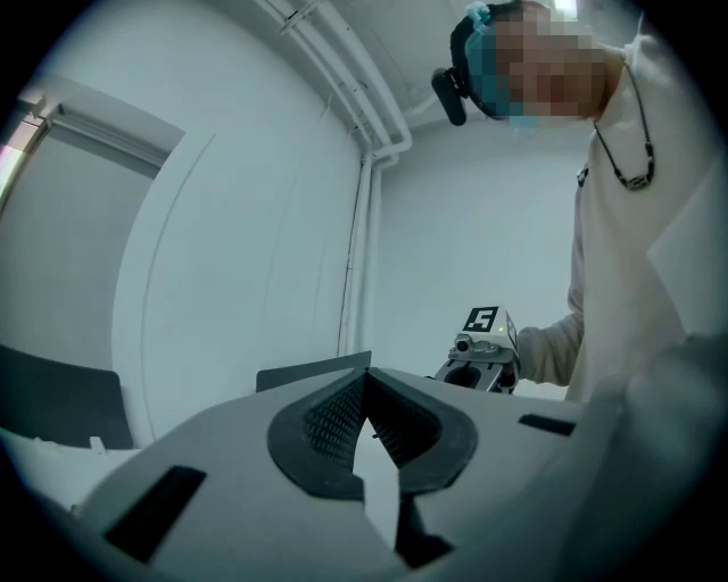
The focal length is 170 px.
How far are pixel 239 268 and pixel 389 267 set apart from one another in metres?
1.067

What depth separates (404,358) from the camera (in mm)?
1161

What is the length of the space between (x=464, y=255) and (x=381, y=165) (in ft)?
4.200

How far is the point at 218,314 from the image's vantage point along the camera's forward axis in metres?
0.505

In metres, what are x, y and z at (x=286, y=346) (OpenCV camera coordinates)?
(-0.380, 0.290, 0.756)

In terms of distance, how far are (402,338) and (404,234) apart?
84.5cm

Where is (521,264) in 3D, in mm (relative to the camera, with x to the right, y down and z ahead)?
(1072, -149, 932)

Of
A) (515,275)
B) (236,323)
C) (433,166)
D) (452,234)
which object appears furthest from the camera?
(433,166)

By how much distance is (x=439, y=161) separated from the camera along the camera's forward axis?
141.8 centimetres

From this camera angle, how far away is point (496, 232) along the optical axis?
1.058m

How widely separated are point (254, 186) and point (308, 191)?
36.1cm

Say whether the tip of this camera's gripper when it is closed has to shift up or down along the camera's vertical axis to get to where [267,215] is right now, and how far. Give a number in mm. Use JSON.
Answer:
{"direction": "up", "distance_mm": 379}

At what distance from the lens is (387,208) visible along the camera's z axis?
5.097 ft

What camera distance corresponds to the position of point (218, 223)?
0.502 m

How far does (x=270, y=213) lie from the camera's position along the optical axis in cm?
70.5

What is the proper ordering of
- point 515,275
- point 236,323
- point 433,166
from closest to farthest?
point 236,323 < point 515,275 < point 433,166

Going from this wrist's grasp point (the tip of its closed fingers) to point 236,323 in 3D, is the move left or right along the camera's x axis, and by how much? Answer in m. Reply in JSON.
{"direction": "left", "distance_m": 0.505}

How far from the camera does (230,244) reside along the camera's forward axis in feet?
1.799

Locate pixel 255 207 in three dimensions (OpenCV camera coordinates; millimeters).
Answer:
(-479, -343, 635)

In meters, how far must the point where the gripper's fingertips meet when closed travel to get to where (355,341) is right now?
1.148

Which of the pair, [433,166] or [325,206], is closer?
[325,206]

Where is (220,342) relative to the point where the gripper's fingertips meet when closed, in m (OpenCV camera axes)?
(-0.535, 0.153, 0.387)

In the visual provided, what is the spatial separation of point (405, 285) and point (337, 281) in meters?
0.521

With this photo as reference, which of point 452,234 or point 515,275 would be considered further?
point 452,234

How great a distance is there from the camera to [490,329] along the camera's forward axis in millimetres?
221

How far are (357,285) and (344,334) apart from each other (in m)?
0.350

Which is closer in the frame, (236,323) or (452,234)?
(236,323)
